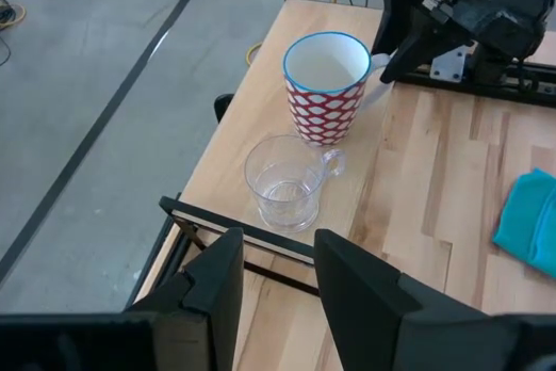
Q1. The mug at pixel <328, 62>: lateral and vertical shift needed to align the TCP in centimetres? Roughly is fine.
A1. right by 7 cm and up by 5 cm

